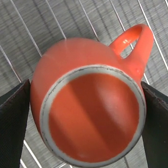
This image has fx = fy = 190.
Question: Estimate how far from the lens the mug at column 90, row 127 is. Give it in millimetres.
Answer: Roughly 98 millimetres.

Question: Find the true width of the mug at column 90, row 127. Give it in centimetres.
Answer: Best guess: 6.6 centimetres.

